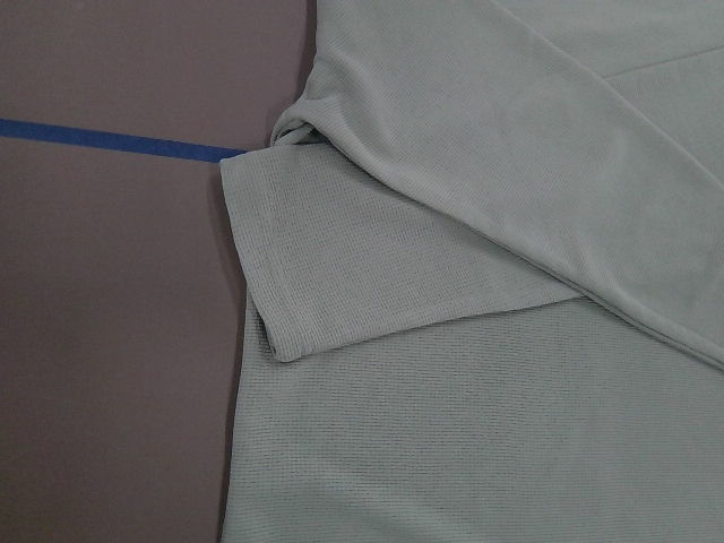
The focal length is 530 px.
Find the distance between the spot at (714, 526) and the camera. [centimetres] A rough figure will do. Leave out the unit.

35

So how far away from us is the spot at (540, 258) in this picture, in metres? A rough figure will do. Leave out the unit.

0.35

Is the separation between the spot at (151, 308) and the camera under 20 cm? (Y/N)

N

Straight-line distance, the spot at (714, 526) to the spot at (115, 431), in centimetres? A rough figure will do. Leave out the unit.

38

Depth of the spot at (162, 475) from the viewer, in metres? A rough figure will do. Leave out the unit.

0.27

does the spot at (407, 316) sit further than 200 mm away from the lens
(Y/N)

Y

